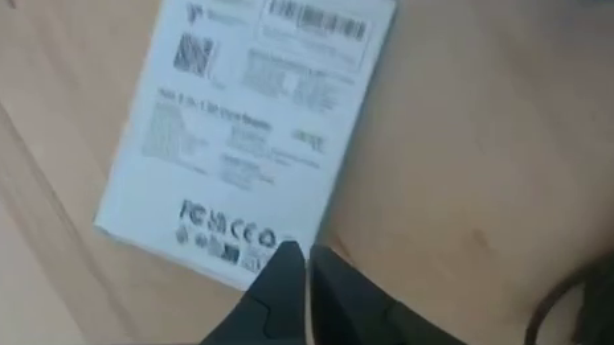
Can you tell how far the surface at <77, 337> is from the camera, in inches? ~7 in
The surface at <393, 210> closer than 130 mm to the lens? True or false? false
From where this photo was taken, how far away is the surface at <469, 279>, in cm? ~16 cm
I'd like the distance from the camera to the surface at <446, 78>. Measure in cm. ~16 cm
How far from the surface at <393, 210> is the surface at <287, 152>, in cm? ~5 cm
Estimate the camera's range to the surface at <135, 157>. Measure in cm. ~16 cm
